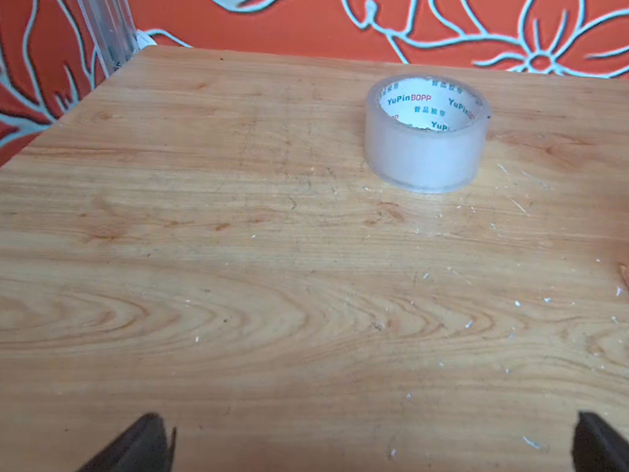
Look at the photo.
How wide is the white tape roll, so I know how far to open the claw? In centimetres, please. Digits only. 8.6
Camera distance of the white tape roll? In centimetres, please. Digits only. 34.5
